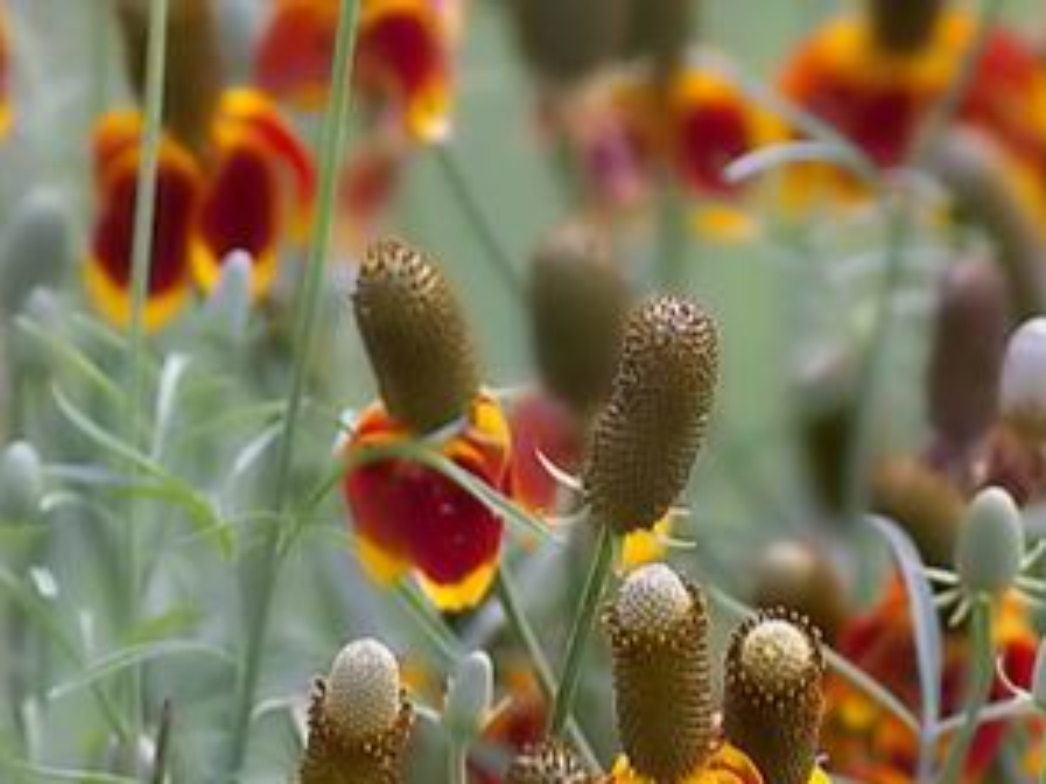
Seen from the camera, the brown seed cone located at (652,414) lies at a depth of 75.8 centimeters.
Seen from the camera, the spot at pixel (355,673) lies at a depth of 73.2 centimeters.
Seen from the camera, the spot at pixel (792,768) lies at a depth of 74.6 centimeters.
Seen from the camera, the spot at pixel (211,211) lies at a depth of 95.5 centimeters.
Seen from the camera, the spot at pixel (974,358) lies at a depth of 96.9 centimeters.
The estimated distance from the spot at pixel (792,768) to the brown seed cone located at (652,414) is 5.1 centimeters.
